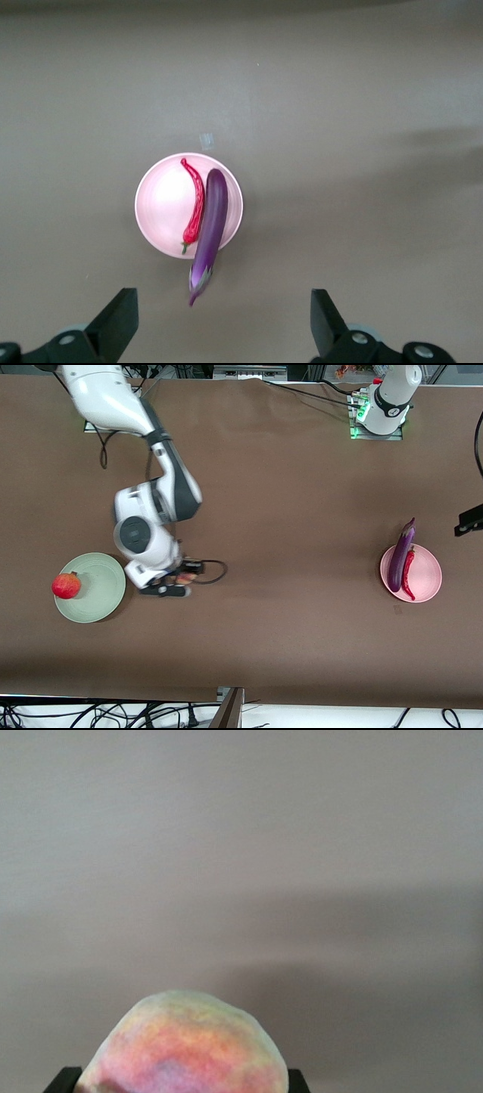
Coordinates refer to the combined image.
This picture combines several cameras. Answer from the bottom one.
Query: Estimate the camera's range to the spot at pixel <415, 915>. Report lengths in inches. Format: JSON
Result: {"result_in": 10.1}
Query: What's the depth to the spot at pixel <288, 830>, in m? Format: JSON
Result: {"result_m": 0.251}
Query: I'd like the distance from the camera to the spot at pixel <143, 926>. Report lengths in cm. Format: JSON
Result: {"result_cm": 25.8}
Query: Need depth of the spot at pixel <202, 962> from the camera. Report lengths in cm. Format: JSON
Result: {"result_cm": 26.0}
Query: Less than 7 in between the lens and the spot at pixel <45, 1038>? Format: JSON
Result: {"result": false}
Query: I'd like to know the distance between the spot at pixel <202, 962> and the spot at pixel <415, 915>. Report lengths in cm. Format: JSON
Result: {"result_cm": 13.5}
